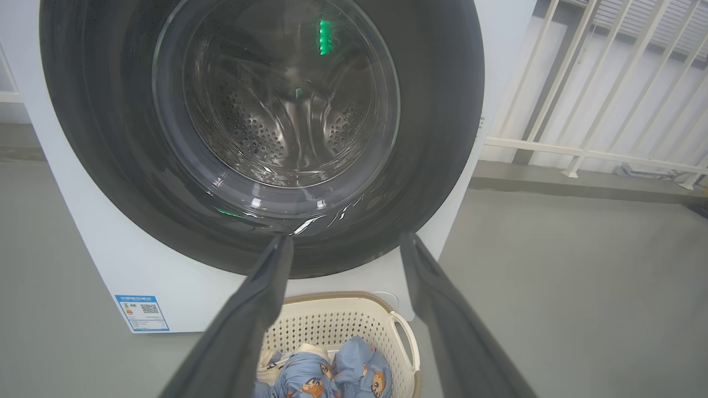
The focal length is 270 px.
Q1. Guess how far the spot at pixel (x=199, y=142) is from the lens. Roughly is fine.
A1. 367 mm

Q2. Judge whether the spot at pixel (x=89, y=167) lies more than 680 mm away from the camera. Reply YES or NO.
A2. NO

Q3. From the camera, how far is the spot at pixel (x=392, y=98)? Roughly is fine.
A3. 338 mm

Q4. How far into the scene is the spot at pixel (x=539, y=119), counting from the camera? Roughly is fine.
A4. 1256 mm

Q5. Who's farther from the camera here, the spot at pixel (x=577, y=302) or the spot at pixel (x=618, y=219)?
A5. The spot at pixel (x=618, y=219)

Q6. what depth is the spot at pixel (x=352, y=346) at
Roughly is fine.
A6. 442 mm

